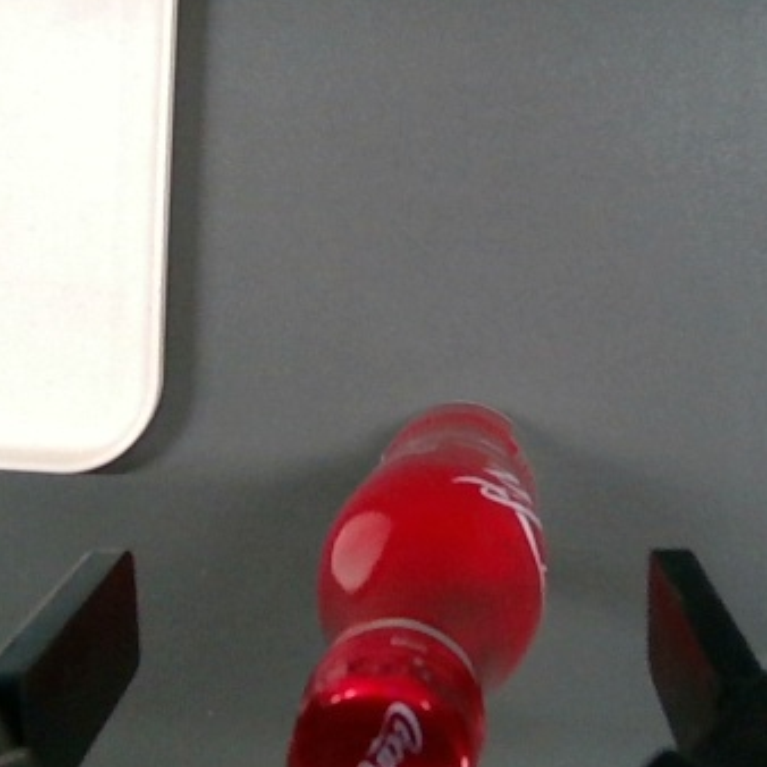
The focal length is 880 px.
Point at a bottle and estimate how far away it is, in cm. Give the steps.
Pixel: (434, 559)
Opposite edges: (317, 595), (534, 631)
Size in the image = √((534 - 317)² + (631 - 595)²) = 220 px
Actual size ≈ 4.5 cm
Depth = focal length · actual size / size in the image = 880 · 4.5 / 220 = 18.0 cm
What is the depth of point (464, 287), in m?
0.304
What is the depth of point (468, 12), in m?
0.306
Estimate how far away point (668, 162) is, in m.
0.300
